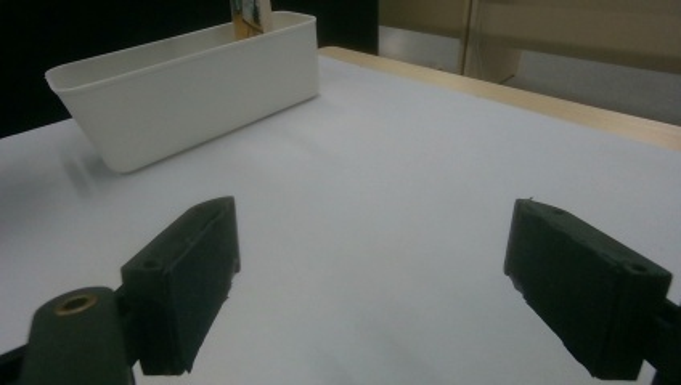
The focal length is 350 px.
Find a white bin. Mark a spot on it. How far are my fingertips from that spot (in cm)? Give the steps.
Where the fingertips would meet: at (367, 212), depth ≈ 11.2 cm
White bin: at (154, 97), depth ≈ 33.4 cm
Ahead = object depth − fingertip depth = 33.4 − 11.2 = 22.2 cm
Right of the fingertips ≈ -18.6 cm
Down from the fingertips ≈ -9.8 cm
Total distance = √(ahead² + right² + down²) = √(22.2² + (-18.6)² + (-9.8)²) = 30.6 cm
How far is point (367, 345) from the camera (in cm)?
19.4
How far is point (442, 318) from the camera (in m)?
0.202
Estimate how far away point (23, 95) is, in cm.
70.3
